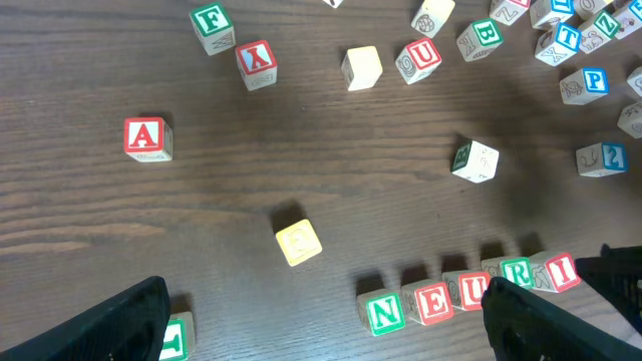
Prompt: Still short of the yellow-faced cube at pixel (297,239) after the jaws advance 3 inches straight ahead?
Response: yep

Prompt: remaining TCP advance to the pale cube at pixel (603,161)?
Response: 24.3 centimeters

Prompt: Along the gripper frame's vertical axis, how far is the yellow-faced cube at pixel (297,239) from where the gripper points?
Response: down: 9.0 centimeters

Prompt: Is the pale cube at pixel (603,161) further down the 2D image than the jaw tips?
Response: nope

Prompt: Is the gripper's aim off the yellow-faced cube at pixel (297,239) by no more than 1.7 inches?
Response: nope

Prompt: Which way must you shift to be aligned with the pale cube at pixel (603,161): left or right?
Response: right

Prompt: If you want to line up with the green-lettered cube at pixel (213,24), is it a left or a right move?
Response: left

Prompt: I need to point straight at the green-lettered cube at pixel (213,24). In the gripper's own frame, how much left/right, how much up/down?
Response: left: 10.1 centimeters, up: 7.0 centimeters

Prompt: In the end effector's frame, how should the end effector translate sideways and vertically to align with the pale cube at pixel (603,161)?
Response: right: 29.5 centimeters, down: 5.9 centimeters

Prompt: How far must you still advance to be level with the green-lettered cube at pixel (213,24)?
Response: 25.8 centimeters

